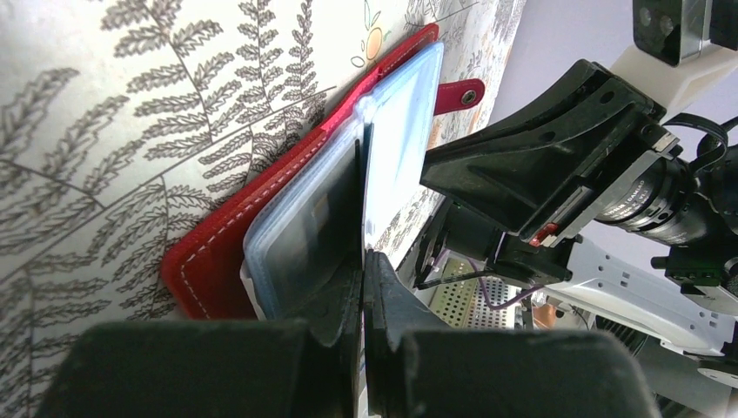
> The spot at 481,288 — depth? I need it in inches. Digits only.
34.8
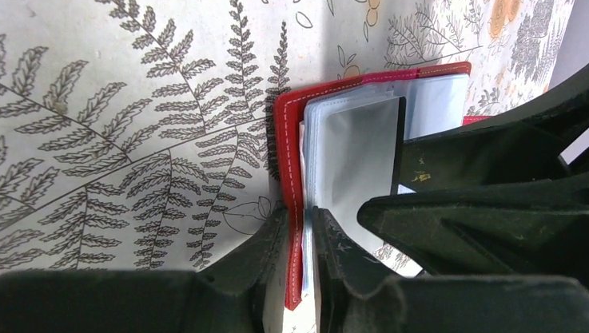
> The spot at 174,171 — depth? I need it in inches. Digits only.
4.3
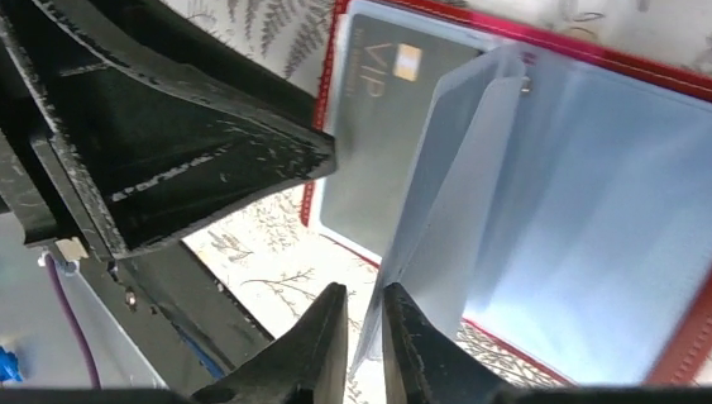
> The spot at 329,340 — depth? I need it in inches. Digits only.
3.9
